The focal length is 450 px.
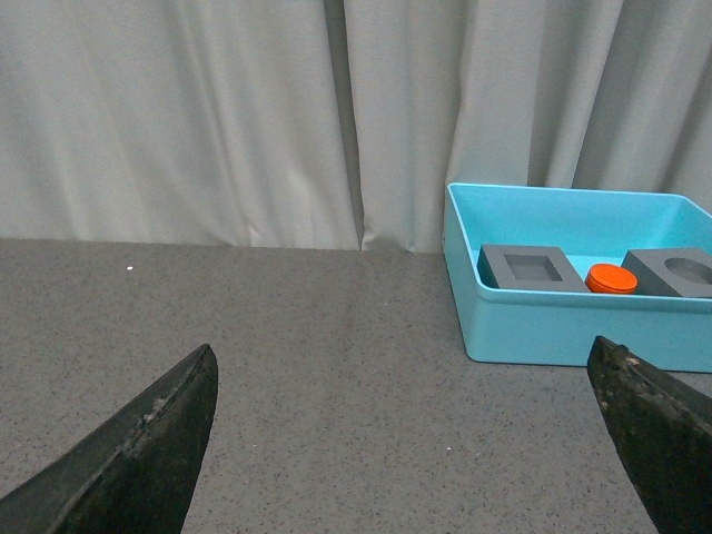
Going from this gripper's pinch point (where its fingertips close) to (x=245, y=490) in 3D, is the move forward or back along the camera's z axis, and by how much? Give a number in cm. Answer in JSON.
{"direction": "forward", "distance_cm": 24.5}

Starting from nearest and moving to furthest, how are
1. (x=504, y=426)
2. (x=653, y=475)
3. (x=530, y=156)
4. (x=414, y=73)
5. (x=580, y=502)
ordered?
1. (x=653, y=475)
2. (x=580, y=502)
3. (x=504, y=426)
4. (x=414, y=73)
5. (x=530, y=156)

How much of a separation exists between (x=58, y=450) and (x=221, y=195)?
0.365 m

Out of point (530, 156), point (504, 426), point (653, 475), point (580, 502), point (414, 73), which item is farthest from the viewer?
point (530, 156)

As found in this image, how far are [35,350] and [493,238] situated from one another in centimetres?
58.0

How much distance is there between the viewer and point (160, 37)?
1.666 feet

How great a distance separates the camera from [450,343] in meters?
0.492

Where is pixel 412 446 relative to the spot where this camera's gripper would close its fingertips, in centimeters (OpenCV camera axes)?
(3.9, 13.1, 28.1)

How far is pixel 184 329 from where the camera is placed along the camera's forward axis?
0.500m

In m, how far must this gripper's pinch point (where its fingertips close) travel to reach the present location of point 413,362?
0.375

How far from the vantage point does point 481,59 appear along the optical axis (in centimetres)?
49.7

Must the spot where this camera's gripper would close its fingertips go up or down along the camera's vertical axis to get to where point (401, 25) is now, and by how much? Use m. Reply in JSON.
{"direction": "up", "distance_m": 0.291}

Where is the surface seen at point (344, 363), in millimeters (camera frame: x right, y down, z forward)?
(-12, 93, 463)

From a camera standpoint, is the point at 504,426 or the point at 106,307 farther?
the point at 106,307

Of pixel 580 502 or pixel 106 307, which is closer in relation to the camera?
pixel 580 502

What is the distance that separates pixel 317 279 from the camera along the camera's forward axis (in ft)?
1.934

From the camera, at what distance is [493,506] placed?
340 mm

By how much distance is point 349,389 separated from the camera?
0.433 m

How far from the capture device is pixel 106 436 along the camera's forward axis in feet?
0.228

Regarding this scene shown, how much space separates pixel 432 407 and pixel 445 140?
343 mm

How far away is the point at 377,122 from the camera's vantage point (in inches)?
20.85

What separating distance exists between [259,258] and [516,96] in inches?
15.44

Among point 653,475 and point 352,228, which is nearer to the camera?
point 653,475

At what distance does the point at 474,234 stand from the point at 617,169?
20.8 centimetres

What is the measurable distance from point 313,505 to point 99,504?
0.313 m

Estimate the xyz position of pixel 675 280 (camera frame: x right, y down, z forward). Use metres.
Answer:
(0.336, 0.007, 0.461)

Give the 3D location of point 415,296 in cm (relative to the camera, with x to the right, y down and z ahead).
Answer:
(7.6, 2.9, 56.3)
